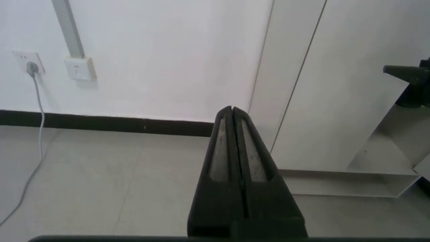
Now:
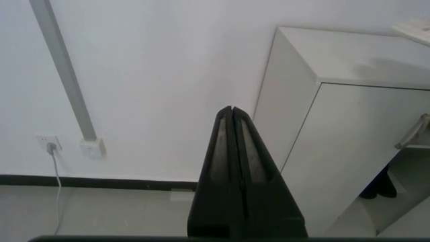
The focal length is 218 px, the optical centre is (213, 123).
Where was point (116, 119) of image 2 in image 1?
[107, 27]
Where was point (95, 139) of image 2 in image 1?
[82, 56]
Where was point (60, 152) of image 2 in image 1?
[44, 78]
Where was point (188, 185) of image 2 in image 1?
[191, 126]
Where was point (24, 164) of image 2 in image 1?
[2, 94]
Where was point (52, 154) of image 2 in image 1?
[33, 76]
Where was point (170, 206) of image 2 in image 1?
[170, 149]
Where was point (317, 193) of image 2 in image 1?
[351, 89]
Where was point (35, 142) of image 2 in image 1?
[13, 61]
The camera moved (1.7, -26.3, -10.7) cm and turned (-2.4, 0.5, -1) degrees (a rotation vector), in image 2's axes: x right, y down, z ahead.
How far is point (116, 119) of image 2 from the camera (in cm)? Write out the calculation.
Match in image 1: (107, 27)
Lens distortion: small
Corrected for the turn = (107, 27) rotated by (2.4, -0.5, 1) degrees = (104, 14)
Parallax in y = 14 - 119 = -105 px
Pixels from centre = 14 - 123 = -109 px
Depth = (focal length * move down - pixels from centre * move ahead) / parallax = (218 * (-26.3) - (-109) * (-10.7)) / (-105) = (-5733.4 - 1166.3) / (-105) = -6899.7 / (-105) = 65.7 cm
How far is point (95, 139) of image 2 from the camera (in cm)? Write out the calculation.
Match in image 1: (82, 56)
Lens distortion: small
Corrected for the turn = (82, 56) rotated by (2.4, -0.5, 1) degrees = (79, 43)
Parallax in y = 43 - 139 = -96 px
Pixels from centre = 43 - 123 = -80 px
Depth = (focal length * move down - pixels from centre * move ahead) / parallax = (218 * (-26.3) - (-80) * (-10.7)) / (-96) = (-5733.4 - 856) / (-96) = -6589.4 / (-96) = 68.6 cm
